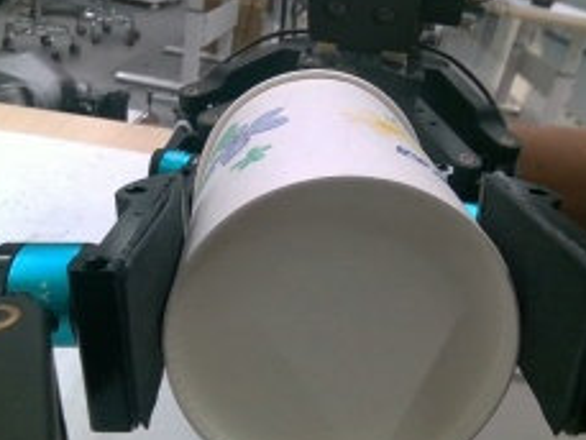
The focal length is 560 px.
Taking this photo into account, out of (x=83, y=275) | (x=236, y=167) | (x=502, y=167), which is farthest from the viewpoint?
(x=502, y=167)

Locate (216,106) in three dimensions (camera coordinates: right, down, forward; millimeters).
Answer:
(-29, -42, 205)

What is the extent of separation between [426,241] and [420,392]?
25 mm

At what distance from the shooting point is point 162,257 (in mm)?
88

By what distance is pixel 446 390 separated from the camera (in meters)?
0.088

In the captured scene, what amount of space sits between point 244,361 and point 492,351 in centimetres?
3.8

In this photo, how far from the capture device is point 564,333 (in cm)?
8.1

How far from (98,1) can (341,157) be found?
4.631m

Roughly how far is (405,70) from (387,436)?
0.161m

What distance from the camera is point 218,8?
2.775 m

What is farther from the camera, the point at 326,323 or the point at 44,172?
the point at 44,172

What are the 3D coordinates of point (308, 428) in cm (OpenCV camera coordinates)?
(0.2, 3.3, 8.8)

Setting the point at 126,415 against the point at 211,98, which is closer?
the point at 126,415

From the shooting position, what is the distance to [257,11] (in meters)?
3.232

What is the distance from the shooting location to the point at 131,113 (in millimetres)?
2179

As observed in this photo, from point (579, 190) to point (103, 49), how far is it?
3.314 meters

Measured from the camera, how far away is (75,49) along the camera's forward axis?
3.058 m

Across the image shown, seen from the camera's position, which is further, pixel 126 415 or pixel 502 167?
pixel 502 167

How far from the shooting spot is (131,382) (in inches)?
3.05

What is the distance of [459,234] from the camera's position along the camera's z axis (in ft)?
0.265

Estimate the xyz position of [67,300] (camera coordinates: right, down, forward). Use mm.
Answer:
(-32, 12, 79)

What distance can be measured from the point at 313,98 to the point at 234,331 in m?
0.062

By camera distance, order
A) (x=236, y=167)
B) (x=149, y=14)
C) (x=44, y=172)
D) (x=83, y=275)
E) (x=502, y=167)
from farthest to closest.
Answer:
(x=149, y=14) → (x=44, y=172) → (x=502, y=167) → (x=236, y=167) → (x=83, y=275)
